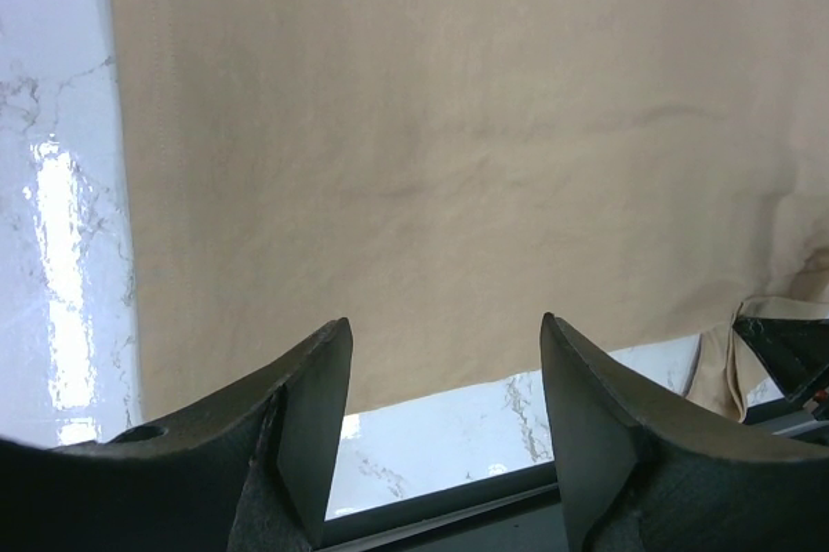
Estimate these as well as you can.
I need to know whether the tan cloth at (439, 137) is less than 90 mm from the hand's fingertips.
No.
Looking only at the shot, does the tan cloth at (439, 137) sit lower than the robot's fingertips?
No.
